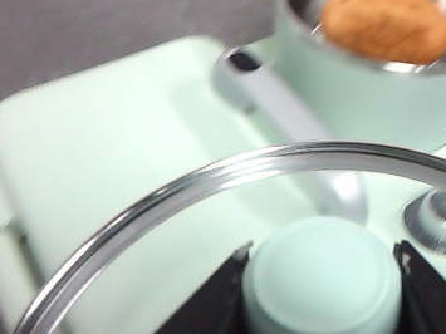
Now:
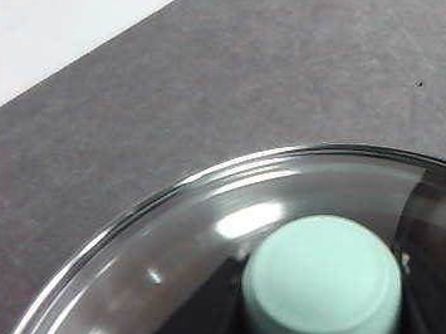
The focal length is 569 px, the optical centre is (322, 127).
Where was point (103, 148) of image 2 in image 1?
out of view
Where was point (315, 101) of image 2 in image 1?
out of view
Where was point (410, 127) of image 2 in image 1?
out of view
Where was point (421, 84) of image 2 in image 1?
out of view
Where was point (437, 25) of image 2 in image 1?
out of view
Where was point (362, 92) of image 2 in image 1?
out of view
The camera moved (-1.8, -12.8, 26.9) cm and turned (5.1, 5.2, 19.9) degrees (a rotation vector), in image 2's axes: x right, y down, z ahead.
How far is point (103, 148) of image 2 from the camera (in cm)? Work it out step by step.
Match in image 1: out of view, so can't triangulate
Depth ≈ 42.1 cm
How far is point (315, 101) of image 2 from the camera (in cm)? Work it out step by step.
Match in image 1: out of view, so can't triangulate
Depth ≈ 44.5 cm
